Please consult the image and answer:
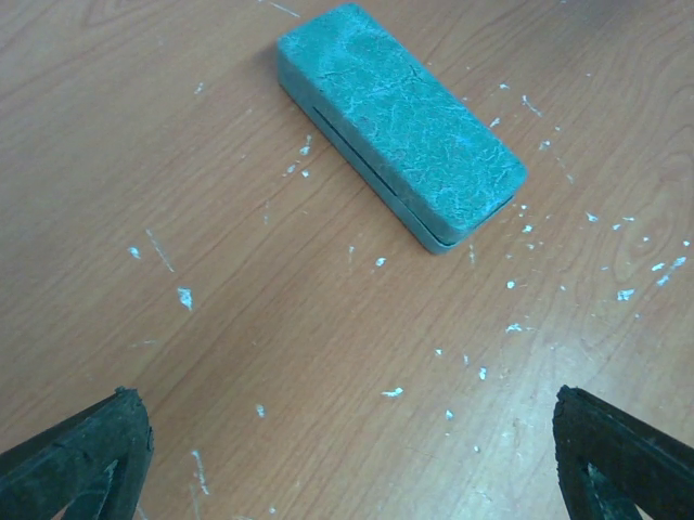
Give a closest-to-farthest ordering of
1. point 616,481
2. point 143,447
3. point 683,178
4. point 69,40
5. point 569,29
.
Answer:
1. point 616,481
2. point 143,447
3. point 69,40
4. point 683,178
5. point 569,29

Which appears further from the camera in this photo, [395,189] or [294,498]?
[395,189]

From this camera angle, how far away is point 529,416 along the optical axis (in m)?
0.229

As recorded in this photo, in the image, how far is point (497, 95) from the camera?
302mm

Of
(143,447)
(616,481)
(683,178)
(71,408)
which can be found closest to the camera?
(616,481)

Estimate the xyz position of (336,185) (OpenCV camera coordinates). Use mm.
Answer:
(-4, -46, 260)

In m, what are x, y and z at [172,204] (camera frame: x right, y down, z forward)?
(-0.097, -0.033, 0.241)

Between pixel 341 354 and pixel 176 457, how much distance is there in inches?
3.66

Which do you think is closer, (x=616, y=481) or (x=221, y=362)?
(x=616, y=481)

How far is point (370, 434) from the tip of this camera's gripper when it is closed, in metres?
0.131

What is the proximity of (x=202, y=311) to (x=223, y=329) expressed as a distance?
0.050 ft

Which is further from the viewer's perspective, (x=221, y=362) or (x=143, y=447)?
(x=221, y=362)

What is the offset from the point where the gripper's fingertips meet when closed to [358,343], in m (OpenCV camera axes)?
(0.007, 0.010, 0.134)

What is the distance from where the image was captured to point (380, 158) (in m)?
0.235

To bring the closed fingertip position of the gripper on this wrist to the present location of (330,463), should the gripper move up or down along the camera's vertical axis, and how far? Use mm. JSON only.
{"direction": "down", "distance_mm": 64}

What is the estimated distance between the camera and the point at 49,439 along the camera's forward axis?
0.069 m

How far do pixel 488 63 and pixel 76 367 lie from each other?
32.8 cm

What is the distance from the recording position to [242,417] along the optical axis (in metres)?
0.209

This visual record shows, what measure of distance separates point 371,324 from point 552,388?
108 mm

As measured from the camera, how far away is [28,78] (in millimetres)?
256

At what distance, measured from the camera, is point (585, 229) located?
10.80 inches

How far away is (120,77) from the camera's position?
10.43 inches

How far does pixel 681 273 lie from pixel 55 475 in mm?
338

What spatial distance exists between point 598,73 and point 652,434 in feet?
1.117

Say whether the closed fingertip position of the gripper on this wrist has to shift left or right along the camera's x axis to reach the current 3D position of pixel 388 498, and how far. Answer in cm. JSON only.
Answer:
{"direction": "right", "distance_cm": 2.1}

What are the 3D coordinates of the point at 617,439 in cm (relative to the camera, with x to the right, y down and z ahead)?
(4.6, 3.0, 7.0)

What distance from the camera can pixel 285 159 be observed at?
261 mm
